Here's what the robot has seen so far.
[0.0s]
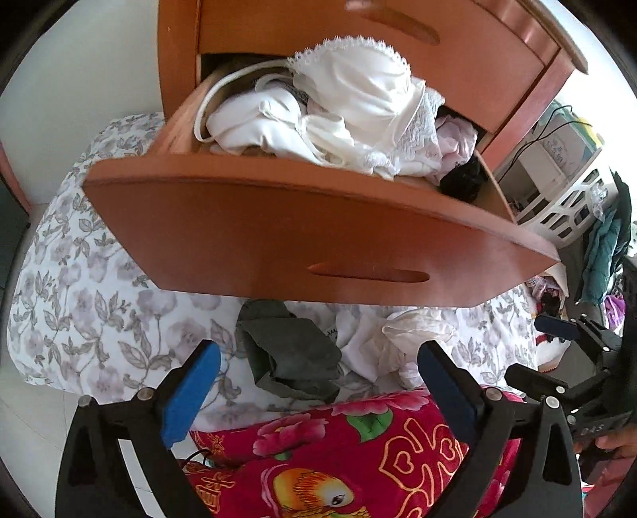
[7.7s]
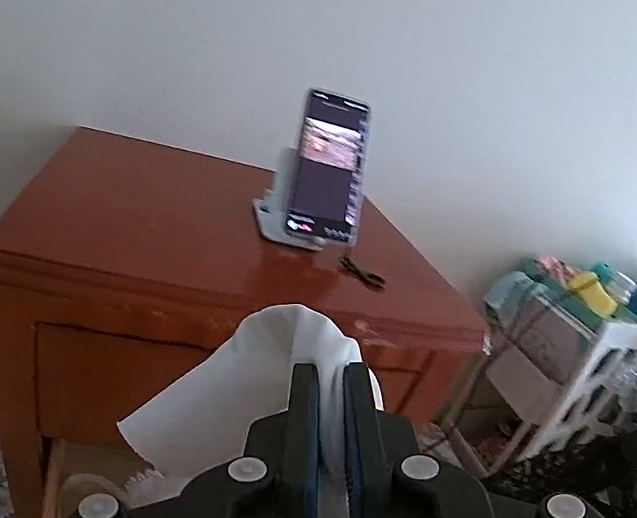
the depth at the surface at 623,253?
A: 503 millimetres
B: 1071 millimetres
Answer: B: 1071 millimetres
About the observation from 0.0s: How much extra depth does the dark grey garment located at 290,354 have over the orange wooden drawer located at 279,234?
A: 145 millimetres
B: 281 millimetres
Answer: A: 145 millimetres
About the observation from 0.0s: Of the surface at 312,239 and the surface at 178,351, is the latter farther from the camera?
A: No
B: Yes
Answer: B: Yes
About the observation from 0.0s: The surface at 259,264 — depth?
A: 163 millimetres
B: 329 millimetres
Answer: A: 163 millimetres
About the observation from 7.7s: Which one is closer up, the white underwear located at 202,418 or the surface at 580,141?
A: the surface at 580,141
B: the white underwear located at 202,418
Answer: B: the white underwear located at 202,418
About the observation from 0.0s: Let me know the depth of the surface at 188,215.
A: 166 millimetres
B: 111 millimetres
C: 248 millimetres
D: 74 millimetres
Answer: B: 111 millimetres
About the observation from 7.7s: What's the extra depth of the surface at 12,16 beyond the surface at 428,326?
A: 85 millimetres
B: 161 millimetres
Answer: A: 85 millimetres
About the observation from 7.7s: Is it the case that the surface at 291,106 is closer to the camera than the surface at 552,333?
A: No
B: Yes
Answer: B: Yes
